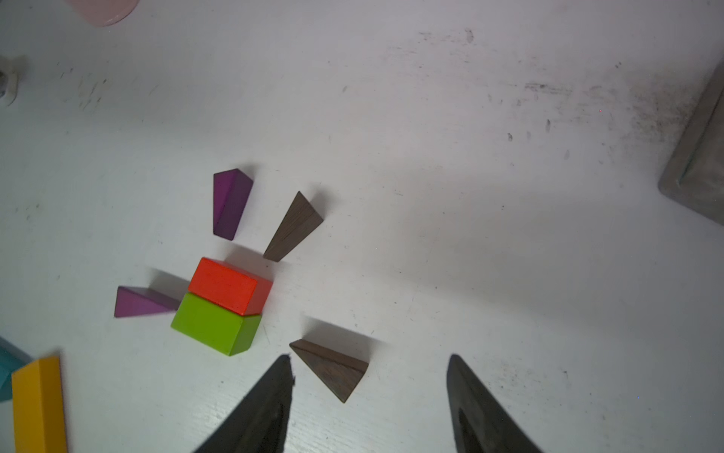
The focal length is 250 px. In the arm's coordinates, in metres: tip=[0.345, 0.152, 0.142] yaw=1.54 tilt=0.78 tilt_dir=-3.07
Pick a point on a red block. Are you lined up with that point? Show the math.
Red block: pixel (230, 287)
Going straight down, the gripper lands at: (381, 336)
Error right in the picture ≈ -0.130 m
Error up in the picture ≈ 0.038 m
Picture right, in the arm's axes = (cos(yaw), sin(yaw)) = (cos(1.54), sin(1.54)) = (0.031, 1.000)
Picture up, in the arm's axes = (-sin(yaw), cos(yaw)) = (-1.000, 0.031)
Move = error right × picture right + error up × picture up = -0.130 × (0.031, 1.000) + 0.038 × (-1.000, 0.031) = (-0.042, -0.129) m
Goal = tip + move = (0.345, 0.152) + (-0.042, -0.129) = (0.303, 0.023) m
Length of the move = √((-0.042)² + (-0.129)²) = 0.136 m
Lined up (within 0.02 m)? 0.136 ≥ 0.02, so no
